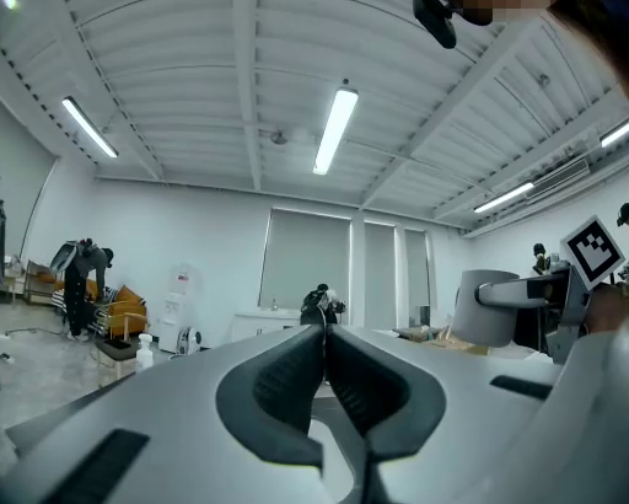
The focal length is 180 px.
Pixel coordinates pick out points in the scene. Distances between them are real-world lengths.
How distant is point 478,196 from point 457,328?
396.7 cm

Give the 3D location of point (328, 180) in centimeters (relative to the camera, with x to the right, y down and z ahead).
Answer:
(24.8, -129.1, 316.5)

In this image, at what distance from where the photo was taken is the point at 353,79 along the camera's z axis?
135.3cm

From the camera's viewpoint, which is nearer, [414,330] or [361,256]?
[414,330]

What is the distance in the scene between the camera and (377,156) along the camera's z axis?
2452mm

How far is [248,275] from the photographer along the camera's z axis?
125.59 inches

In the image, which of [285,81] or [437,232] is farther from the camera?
[437,232]

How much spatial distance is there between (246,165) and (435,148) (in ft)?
9.787

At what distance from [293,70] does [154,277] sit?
3.732 m

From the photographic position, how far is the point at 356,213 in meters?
3.863

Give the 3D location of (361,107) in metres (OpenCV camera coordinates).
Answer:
(0.516, -1.601, 1.671)

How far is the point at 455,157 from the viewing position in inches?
84.96

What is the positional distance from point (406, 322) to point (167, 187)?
18.279 feet

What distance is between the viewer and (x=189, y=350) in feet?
7.908

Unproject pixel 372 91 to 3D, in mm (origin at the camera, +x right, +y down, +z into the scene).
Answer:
(591, -1647, 1457)

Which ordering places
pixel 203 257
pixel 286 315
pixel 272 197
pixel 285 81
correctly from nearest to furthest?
pixel 285 81 < pixel 286 315 < pixel 203 257 < pixel 272 197

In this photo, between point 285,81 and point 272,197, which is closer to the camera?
point 285,81

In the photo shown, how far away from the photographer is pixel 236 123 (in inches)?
75.93

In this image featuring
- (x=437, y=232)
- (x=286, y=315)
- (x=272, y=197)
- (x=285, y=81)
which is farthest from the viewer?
(x=437, y=232)

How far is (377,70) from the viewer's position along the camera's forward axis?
4.006ft

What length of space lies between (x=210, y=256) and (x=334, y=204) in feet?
8.622

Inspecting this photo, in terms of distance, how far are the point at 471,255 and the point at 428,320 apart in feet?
7.605

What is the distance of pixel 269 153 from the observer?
255.4 centimetres
